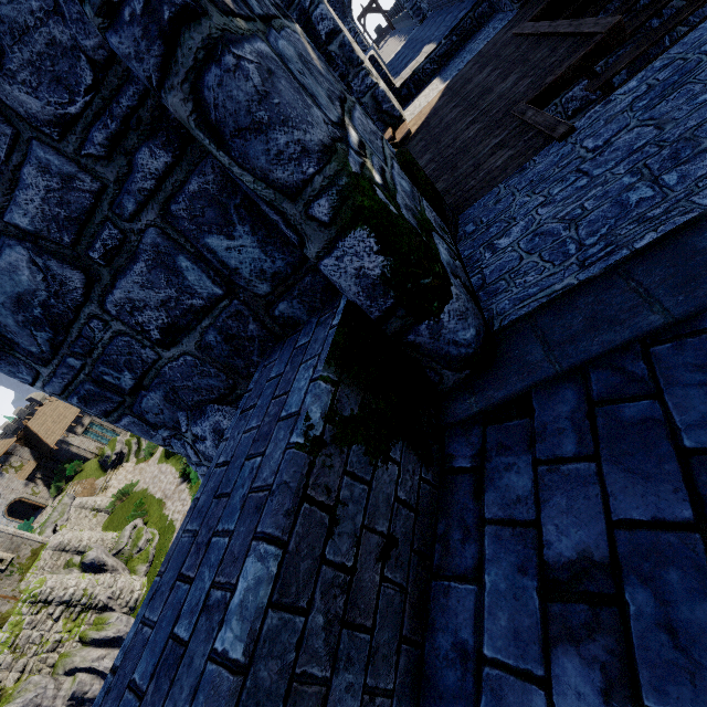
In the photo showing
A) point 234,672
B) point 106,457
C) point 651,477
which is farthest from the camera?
point 106,457

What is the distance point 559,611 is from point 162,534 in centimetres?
2681

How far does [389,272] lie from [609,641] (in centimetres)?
182

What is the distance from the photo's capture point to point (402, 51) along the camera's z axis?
15.1 metres

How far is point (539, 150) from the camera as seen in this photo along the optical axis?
136 inches

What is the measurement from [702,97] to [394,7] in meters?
45.2

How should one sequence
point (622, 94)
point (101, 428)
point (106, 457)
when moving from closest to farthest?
point (622, 94) → point (106, 457) → point (101, 428)

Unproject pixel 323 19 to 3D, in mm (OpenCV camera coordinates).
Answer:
(-612, -6735, 7125)

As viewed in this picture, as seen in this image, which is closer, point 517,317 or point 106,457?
point 517,317

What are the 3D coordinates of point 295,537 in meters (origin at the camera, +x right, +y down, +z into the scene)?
(-0.24, 0.75, 1.43)

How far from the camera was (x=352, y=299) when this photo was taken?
2.15 m

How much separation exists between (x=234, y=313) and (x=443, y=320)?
1422 millimetres

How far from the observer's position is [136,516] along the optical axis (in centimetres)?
2509

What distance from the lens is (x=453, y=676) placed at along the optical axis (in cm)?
156

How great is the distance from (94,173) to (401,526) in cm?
249

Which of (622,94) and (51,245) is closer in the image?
(51,245)

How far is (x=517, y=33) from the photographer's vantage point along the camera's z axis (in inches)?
239

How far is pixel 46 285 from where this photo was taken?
2385 millimetres

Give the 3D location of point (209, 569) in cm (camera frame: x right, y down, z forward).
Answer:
(-62, 93, 153)

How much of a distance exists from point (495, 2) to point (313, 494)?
36.9 feet

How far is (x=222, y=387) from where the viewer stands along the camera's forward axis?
301 cm

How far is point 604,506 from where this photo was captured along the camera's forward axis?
154 centimetres

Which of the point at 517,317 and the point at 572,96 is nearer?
the point at 517,317
